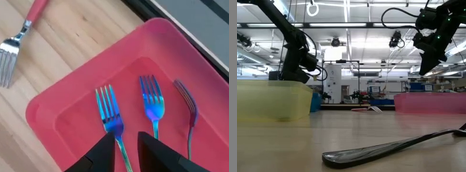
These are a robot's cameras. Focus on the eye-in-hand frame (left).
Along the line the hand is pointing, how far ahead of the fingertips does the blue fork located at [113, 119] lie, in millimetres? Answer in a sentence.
Looking down the gripper's axis, the fingertips are behind the blue fork located at [113, 119] by 128 mm.
